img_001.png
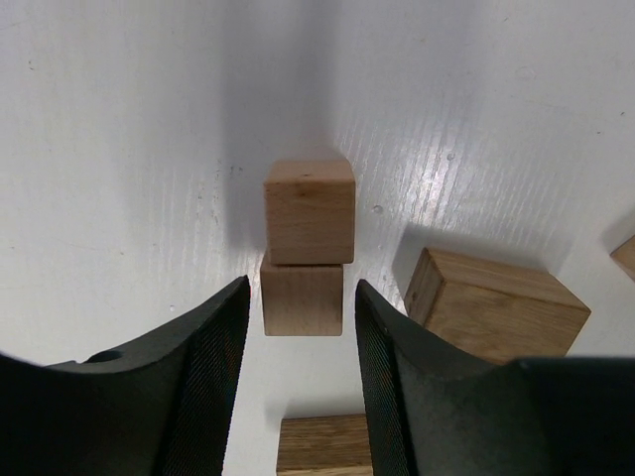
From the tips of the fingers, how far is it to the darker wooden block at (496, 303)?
approx. 2.9 in
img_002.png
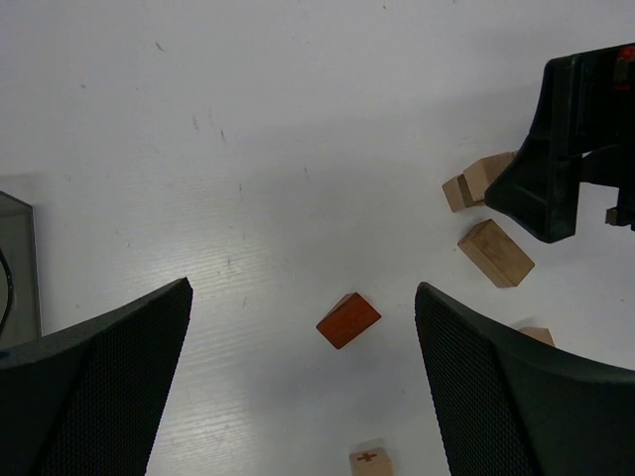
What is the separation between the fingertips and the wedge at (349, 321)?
approx. 7.6 in
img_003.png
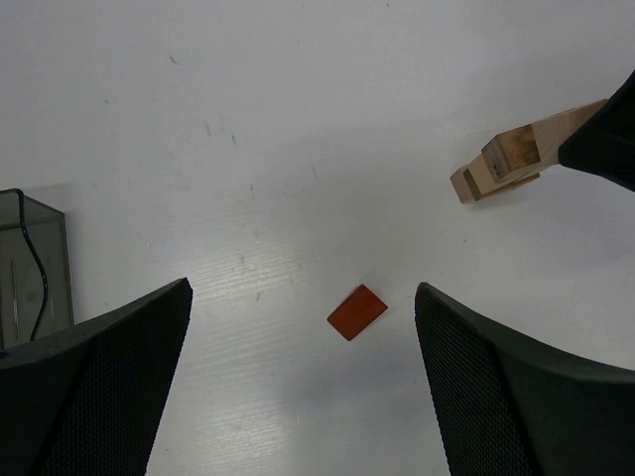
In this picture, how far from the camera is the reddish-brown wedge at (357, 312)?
approx. 13.4 in
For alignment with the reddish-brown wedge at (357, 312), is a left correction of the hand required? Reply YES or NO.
NO
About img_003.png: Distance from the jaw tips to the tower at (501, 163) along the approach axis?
approx. 5.9 in
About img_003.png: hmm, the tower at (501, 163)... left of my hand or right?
right
